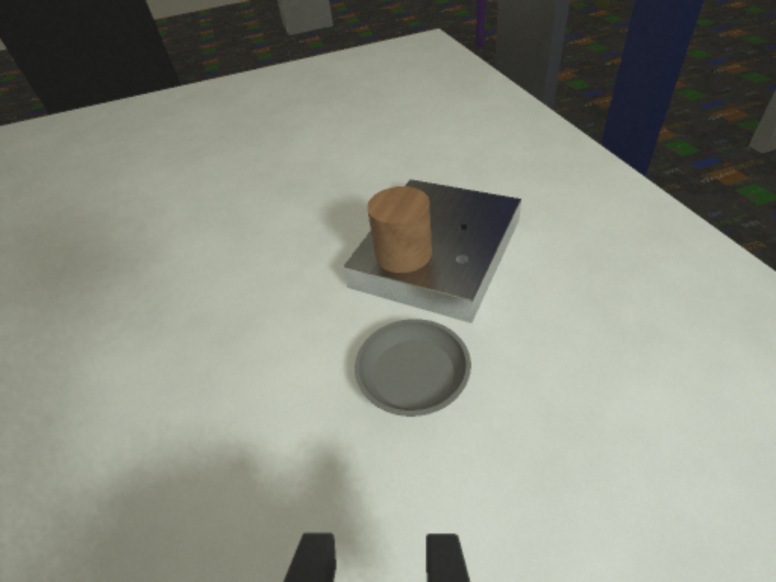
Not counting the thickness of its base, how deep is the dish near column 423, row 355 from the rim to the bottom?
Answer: Approx. 0.8 centimetres.
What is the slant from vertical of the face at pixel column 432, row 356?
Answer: Approx. 90 deg.
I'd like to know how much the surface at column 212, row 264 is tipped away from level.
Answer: Approx. 0 deg.
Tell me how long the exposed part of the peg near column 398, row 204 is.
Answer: Approx. 3.6 centimetres.
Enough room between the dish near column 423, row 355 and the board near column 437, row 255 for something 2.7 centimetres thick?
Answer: Nope.
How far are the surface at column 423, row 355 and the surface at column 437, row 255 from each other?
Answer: Approx. 6.5 centimetres.
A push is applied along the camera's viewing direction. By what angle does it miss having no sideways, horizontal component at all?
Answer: Approx. 45 deg.
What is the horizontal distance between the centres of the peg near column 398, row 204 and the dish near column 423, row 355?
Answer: Approx. 7.6 centimetres.
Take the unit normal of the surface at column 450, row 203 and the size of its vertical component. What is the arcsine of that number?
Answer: Approx. 90 deg.
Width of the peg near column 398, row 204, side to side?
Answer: Approx. 3.5 centimetres.
